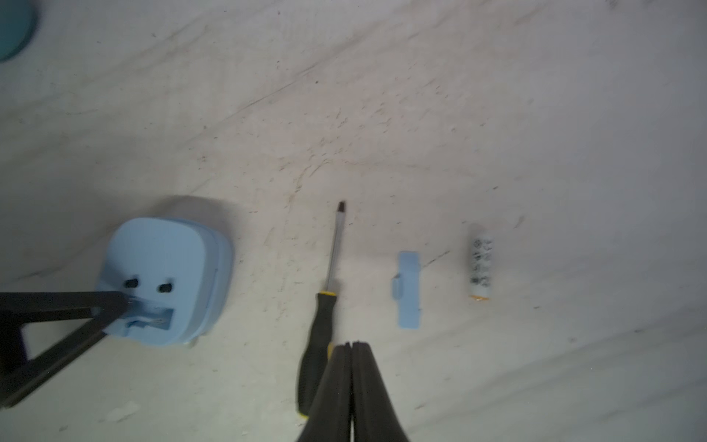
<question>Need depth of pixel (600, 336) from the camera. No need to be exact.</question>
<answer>Around 19 centimeters.</answer>
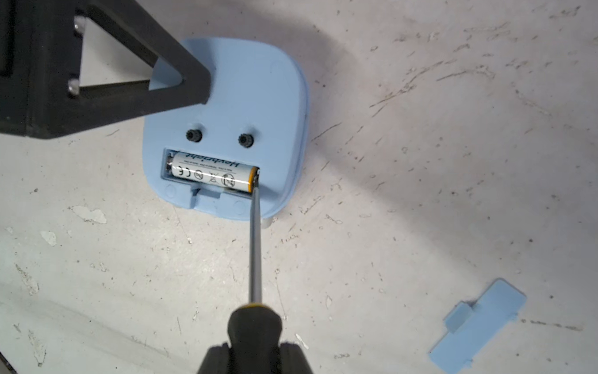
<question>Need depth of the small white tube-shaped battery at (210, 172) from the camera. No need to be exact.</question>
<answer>Around 16 centimeters.</answer>
